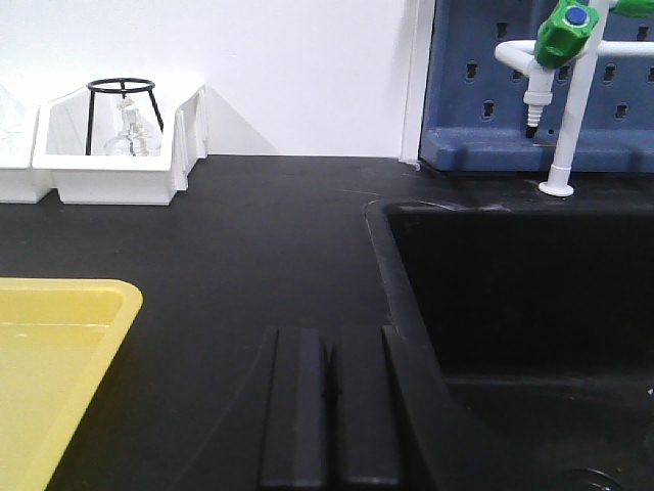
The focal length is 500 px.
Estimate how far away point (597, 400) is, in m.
0.66
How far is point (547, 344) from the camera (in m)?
0.72
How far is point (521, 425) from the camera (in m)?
0.65
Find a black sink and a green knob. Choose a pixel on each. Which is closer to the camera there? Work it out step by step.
Black sink: pixel (531, 308), depth ≈ 69.3 cm
Green knob: pixel (562, 61), depth ≈ 45.2 cm
Compare the depths: 45.2 < 69.3
Closer to the camera: green knob
